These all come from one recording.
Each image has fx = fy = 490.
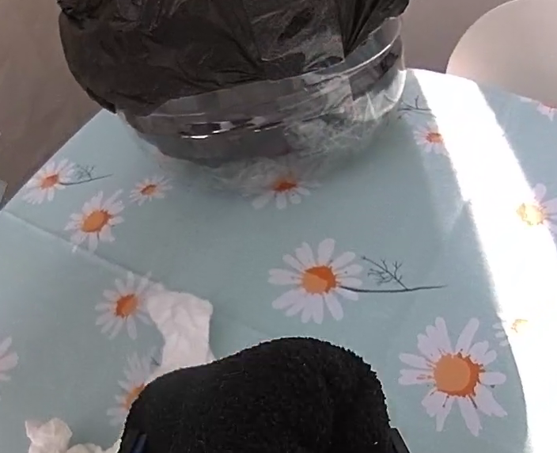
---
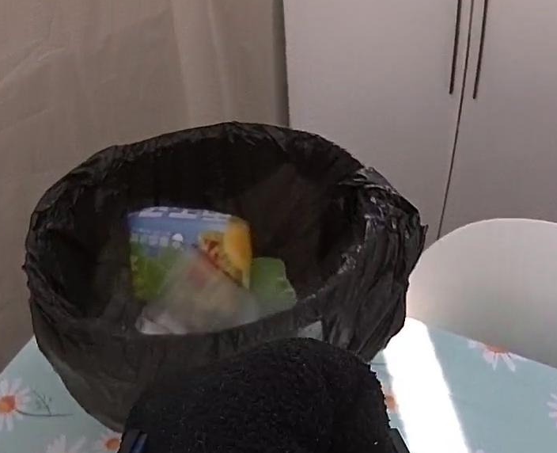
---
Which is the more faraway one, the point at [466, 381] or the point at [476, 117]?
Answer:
point at [476, 117]
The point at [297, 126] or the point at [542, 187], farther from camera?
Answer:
point at [297, 126]
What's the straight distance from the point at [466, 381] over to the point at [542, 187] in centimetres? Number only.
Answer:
101.8
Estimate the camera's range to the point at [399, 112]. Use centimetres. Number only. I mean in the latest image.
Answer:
130.2
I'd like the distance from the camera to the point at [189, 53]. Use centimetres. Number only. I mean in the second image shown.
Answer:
95.4
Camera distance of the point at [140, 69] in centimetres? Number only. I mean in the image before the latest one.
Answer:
25.4
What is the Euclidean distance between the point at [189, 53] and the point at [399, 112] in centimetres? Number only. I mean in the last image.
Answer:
62.0
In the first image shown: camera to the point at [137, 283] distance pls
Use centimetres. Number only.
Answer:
33.5
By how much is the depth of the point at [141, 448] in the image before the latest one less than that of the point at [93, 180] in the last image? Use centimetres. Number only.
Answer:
26.6
